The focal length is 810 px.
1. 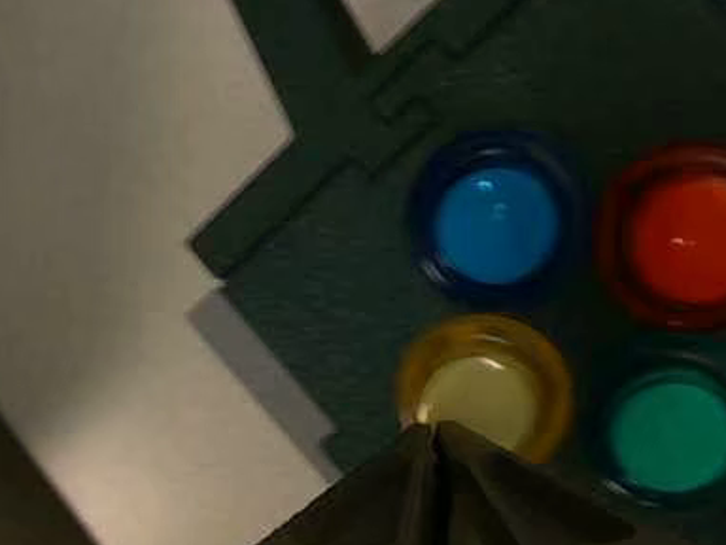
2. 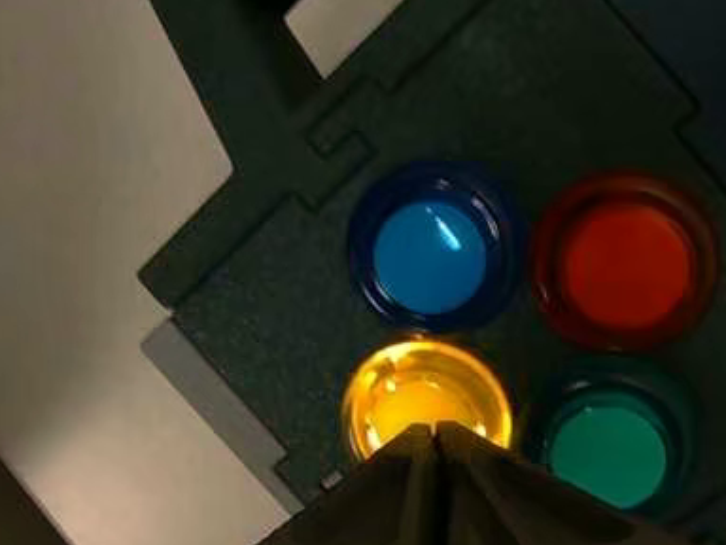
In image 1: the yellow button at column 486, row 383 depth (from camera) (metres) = 0.143
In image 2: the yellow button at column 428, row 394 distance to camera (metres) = 0.149
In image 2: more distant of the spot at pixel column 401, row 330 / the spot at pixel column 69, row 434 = spot at pixel column 69, row 434
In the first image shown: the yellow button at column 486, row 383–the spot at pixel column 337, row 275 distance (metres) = 0.035
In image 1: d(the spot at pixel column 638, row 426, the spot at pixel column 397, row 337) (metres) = 0.046
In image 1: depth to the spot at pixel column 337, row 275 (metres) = 0.155
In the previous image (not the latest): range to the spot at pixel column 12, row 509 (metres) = 0.428
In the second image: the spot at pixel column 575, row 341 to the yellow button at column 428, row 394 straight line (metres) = 0.029
